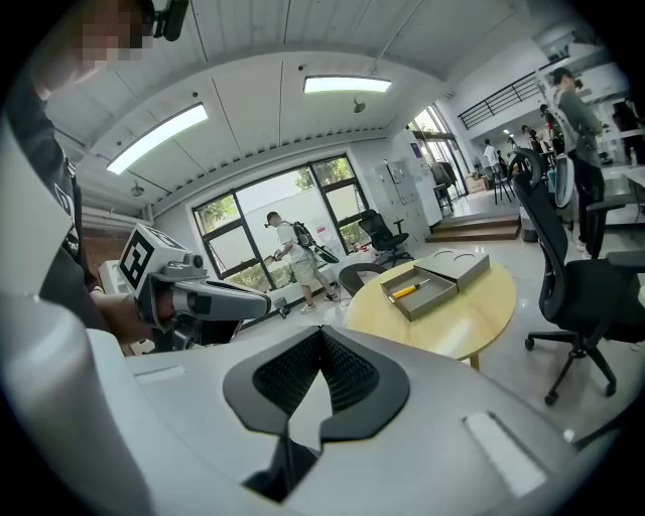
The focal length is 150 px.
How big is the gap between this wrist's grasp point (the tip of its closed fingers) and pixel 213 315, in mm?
106

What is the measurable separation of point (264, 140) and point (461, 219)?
4.108 metres

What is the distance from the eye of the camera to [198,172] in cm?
203.6

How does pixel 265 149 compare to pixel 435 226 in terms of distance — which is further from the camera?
pixel 435 226

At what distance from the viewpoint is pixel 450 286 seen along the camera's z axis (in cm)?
37.7

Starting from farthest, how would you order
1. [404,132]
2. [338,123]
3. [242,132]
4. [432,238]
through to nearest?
[404,132] → [432,238] → [338,123] → [242,132]

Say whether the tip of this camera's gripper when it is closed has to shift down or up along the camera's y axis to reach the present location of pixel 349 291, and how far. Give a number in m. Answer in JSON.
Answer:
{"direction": "down", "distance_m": 0.224}

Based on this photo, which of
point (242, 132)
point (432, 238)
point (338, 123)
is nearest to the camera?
point (242, 132)

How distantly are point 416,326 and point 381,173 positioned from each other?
9.764ft

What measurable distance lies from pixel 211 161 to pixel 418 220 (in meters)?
4.060

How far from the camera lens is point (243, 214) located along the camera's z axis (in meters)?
2.735

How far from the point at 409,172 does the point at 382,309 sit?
342.8 cm

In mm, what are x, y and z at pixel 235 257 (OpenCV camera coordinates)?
(-1720, 94, 2758)

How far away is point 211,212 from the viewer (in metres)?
2.626

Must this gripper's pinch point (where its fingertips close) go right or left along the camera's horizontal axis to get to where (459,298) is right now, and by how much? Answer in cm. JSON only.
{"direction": "right", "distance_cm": 41.1}

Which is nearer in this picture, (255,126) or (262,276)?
(255,126)

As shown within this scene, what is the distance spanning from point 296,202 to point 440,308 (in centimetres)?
304.8

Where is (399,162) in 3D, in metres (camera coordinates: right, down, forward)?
(1.616, -1.898, 2.748)

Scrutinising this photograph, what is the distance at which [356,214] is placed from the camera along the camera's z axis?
3359 mm

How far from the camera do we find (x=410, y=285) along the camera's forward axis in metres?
0.553

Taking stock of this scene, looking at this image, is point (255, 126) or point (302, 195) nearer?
point (255, 126)

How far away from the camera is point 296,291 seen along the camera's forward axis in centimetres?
271.2

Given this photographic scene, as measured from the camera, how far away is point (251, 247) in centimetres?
279.3

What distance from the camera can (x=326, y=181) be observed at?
3.154 meters

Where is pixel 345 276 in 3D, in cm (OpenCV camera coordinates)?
(18.6, 19.9, 125.3)

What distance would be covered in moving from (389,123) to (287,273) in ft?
13.715

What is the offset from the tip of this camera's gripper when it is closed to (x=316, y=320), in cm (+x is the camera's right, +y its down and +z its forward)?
(-7.3, 87.1, 185.1)
